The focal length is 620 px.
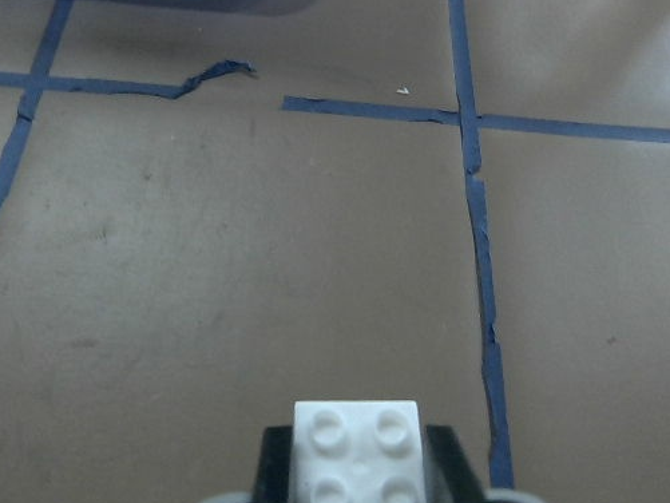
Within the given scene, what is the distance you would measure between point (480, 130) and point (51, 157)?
230mm

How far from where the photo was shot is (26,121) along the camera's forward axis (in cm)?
32.1

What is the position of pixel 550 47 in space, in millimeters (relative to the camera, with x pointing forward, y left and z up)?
(386, -132, 126)

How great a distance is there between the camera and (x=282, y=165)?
1.063ft

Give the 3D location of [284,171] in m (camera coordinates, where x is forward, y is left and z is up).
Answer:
(0.322, 0.026, 0.041)

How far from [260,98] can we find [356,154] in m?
0.064

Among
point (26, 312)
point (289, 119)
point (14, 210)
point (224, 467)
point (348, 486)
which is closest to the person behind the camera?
point (348, 486)

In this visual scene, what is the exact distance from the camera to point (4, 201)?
298mm

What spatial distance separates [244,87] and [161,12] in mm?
77

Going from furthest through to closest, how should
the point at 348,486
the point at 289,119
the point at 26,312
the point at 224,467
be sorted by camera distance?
the point at 289,119 → the point at 26,312 → the point at 224,467 → the point at 348,486

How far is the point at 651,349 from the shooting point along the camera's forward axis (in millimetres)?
295

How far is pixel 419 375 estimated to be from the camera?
27.8 cm

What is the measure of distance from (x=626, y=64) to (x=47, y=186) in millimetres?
341

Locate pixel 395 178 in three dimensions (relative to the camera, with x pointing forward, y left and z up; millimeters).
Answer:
(327, -32, 38)

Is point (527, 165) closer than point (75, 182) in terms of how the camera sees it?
No

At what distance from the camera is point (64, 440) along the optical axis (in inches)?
9.81

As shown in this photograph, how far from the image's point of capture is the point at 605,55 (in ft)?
1.270

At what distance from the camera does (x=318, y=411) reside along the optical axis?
157mm

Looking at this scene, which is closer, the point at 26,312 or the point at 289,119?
the point at 26,312

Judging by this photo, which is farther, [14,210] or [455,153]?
[455,153]

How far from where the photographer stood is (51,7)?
1.185ft

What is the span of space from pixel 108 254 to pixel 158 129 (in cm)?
7.8

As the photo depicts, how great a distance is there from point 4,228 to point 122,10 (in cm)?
15.6
